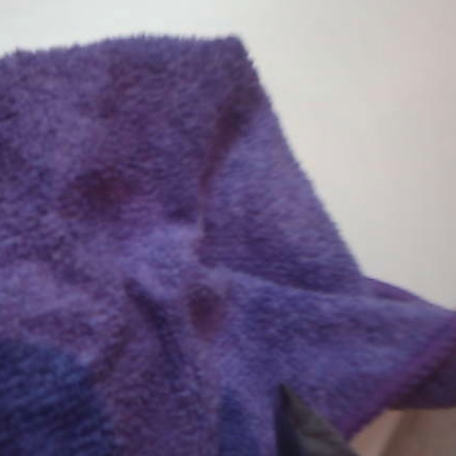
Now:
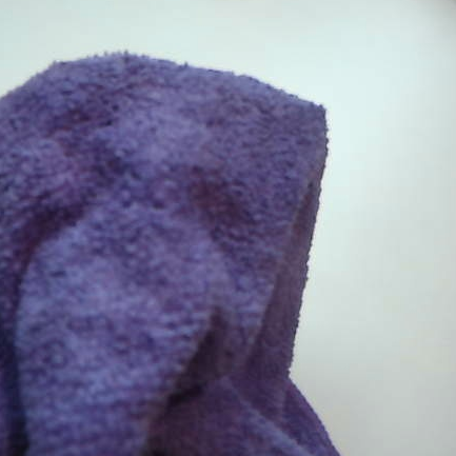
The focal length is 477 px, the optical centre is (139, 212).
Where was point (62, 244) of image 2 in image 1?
moved
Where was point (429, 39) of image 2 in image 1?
out of view
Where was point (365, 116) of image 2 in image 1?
out of view
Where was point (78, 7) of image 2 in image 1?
out of view
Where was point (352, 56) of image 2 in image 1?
out of view
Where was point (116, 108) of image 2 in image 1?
moved
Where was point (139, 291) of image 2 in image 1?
moved
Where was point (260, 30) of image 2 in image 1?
out of view
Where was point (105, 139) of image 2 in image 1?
moved
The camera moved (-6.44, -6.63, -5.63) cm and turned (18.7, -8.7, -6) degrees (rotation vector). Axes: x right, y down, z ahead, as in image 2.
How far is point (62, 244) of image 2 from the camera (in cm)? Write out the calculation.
Match in image 1: it moved, so can't triangulate
Depth ≈ 8.0 cm
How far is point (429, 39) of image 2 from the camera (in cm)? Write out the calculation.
Match in image 1: out of view, so can't triangulate
Depth ≈ 49.6 cm
